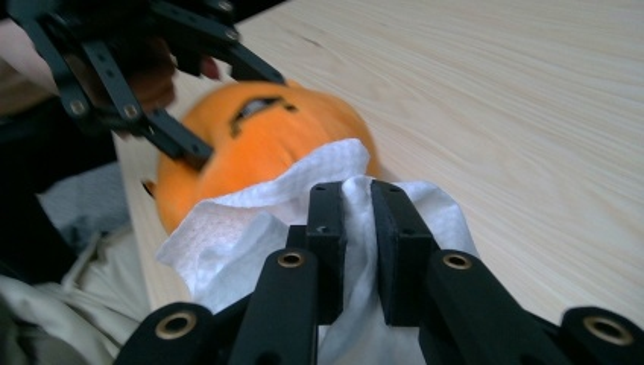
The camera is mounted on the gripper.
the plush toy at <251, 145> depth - 161 millimetres
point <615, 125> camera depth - 222 millimetres
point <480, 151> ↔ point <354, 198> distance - 167 millimetres
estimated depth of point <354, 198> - 105 millimetres
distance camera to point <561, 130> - 231 millimetres
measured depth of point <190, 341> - 50 millimetres
